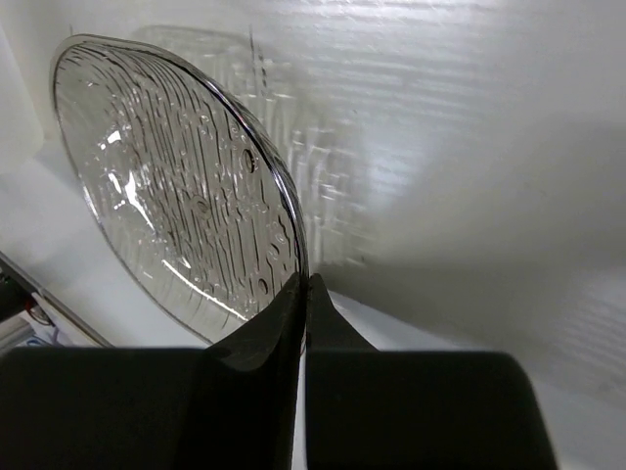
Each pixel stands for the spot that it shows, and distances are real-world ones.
how far apart the spot at (511, 48) and the spot at (76, 82)
Answer in a sentence. The spot at (511, 48) and the spot at (76, 82) sit about 18.1 cm from each other.
Need depth of the spot at (511, 48) from the camera. Answer in a sentence. The image puts the spot at (511, 48) at a depth of 7.8 cm.
Which is closest to the camera between the spot at (320, 318) and the spot at (294, 246)? Answer in a sentence. From the camera's viewpoint, the closer of the spot at (320, 318) and the spot at (294, 246) is the spot at (320, 318).
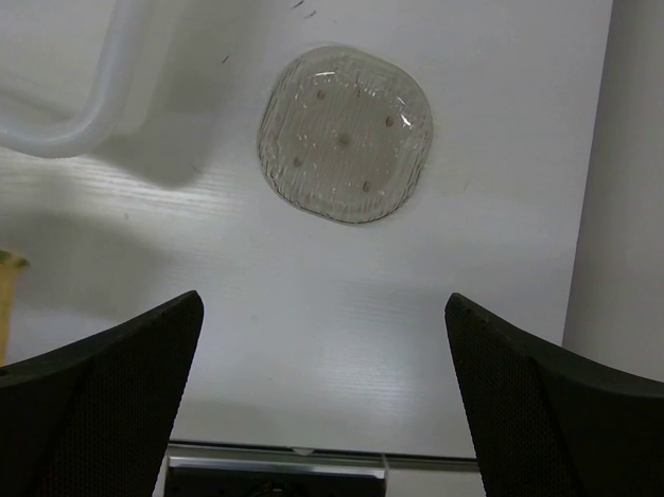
how far apart the spot at (581, 215) and the spot at (517, 18)
Answer in a sentence. The spot at (581, 215) and the spot at (517, 18) sit about 19.8 cm from each other.
Need depth of the spot at (349, 272) from the camera. Answer in a sentence. The image puts the spot at (349, 272) at a depth of 38.4 cm.
